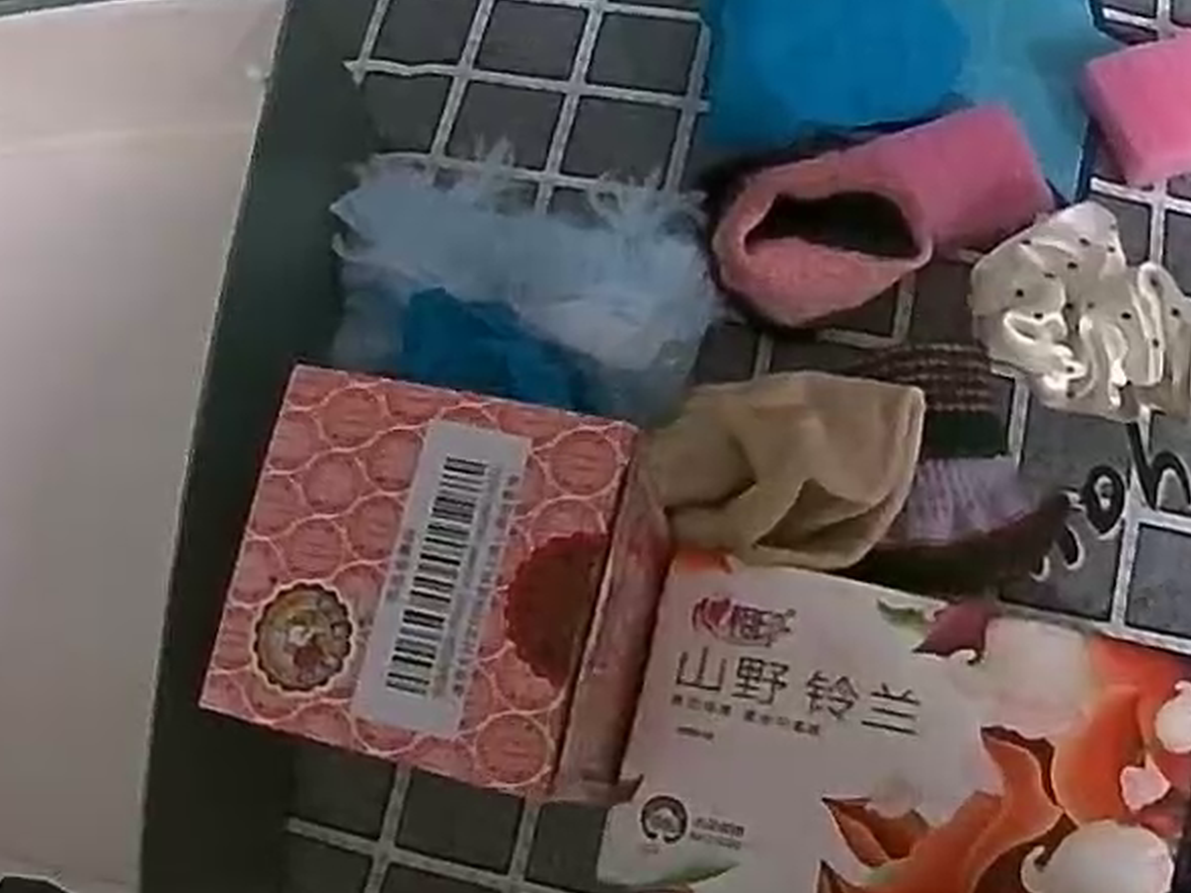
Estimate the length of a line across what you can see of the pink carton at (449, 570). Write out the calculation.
Physical size ~ 7.4 cm
Opposite edges: (401, 762), (492, 400)
Size in pixels = sqrt((492 - 401)**2 + (762 - 400)**2) = 373 px
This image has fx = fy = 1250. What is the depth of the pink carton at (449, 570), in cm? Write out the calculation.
Depth = focal length * physical size / size in pixels = 1250 * 7.4 / 373 = 24.8 cm
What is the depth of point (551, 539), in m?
0.242
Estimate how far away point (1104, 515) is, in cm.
36.9
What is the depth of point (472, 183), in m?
0.422
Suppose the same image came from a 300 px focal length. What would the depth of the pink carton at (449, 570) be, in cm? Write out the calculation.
Depth = focal length * physical size / size in pixels = 300 * 7.4 / 373 = 6.0 cm
